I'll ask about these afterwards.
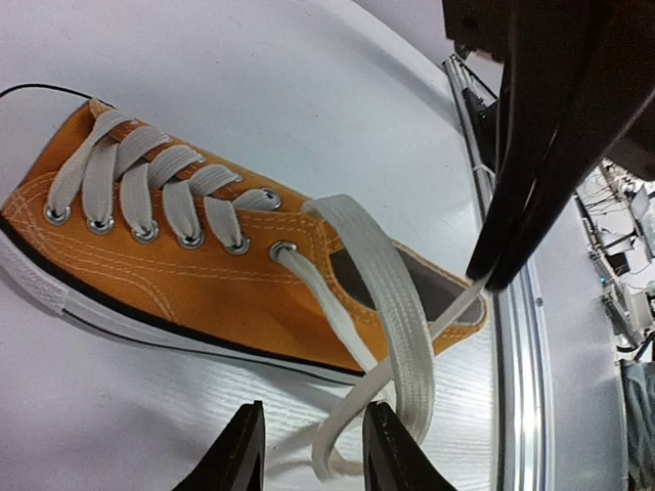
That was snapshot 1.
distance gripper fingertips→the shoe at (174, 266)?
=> ~7.0 cm.
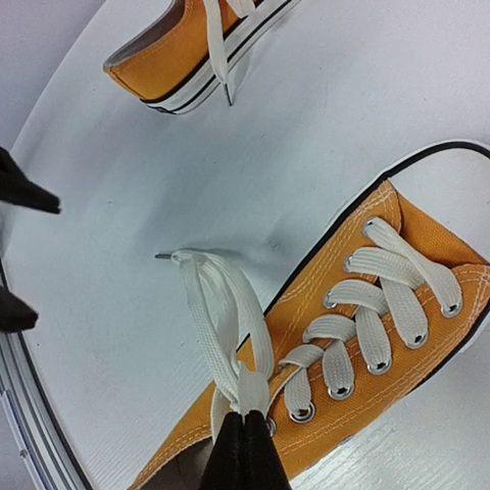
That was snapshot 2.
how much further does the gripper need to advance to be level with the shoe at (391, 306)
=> ~3.5 cm.
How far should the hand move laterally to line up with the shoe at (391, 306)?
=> Right: 5.1 cm.
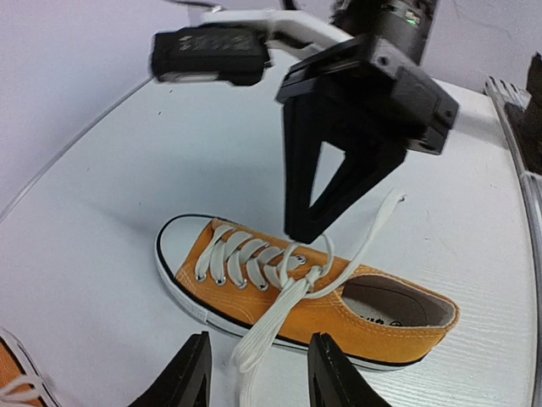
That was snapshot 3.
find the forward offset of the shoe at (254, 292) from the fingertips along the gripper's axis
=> ~9.1 cm.
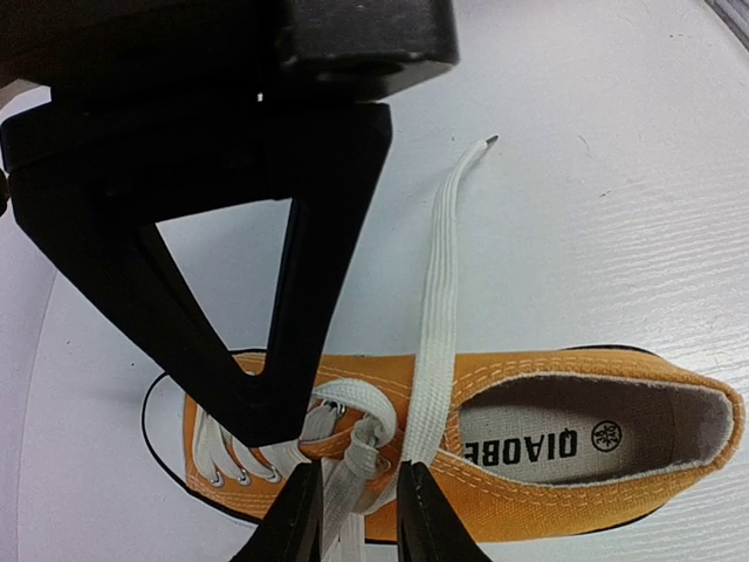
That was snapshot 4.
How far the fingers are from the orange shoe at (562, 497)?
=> ~5.4 cm.
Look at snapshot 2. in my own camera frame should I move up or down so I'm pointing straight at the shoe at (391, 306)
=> Up.
